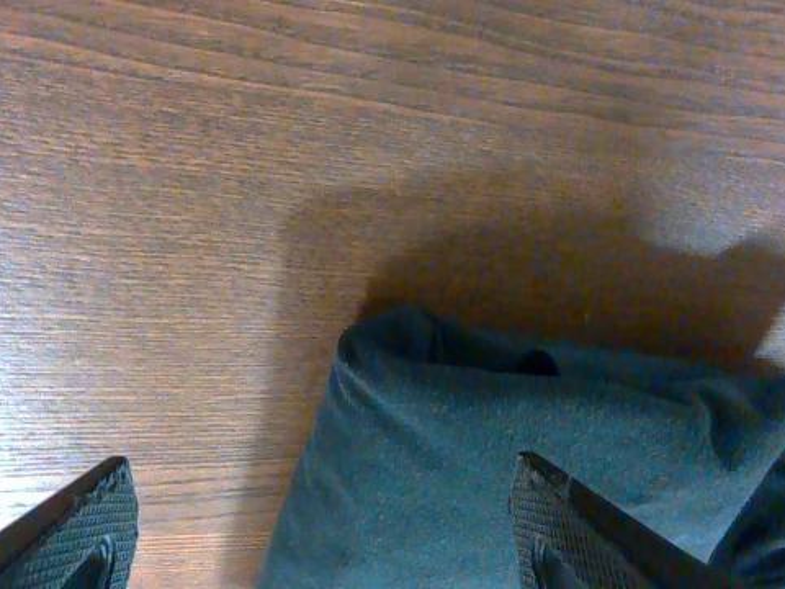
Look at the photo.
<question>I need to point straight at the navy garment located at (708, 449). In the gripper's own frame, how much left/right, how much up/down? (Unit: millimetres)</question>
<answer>129 mm right / 52 mm down</answer>
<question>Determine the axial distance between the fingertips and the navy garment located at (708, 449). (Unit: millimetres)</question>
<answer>about 65 mm</answer>
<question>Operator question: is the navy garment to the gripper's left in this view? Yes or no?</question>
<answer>no</answer>
